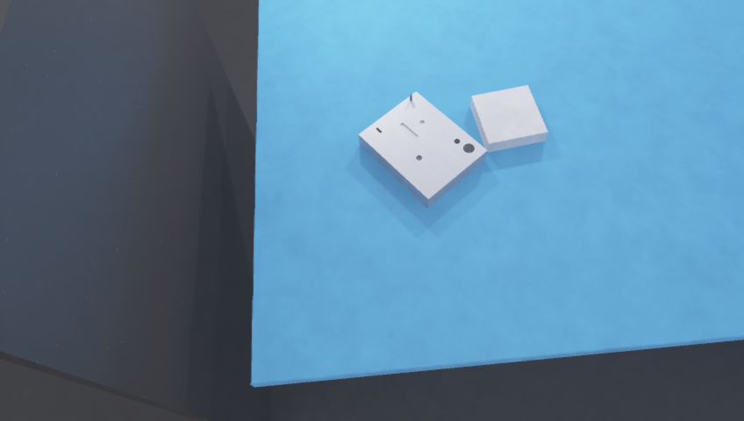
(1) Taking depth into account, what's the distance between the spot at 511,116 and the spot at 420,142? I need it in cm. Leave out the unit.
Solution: 19.5
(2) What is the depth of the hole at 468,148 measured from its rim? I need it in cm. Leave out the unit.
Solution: 2.1
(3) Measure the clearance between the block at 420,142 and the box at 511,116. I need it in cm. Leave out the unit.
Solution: 1.6
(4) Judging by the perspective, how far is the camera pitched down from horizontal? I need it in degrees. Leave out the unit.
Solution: 63
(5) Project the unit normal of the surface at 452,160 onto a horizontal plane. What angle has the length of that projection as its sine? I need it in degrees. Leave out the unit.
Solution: 0
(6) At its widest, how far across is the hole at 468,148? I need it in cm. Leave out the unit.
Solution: 2.3
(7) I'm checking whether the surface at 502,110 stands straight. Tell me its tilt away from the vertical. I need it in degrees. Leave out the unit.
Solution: 90
